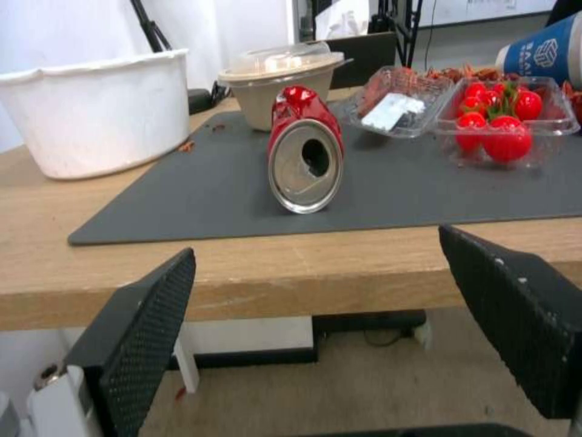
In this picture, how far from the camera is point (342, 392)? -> 993 millimetres
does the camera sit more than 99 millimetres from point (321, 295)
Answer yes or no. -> yes
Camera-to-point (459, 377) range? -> 986 millimetres
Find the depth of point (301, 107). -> 288 millimetres
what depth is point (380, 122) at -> 318 millimetres
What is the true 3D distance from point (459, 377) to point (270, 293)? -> 1062 millimetres
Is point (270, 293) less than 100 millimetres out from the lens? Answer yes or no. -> no
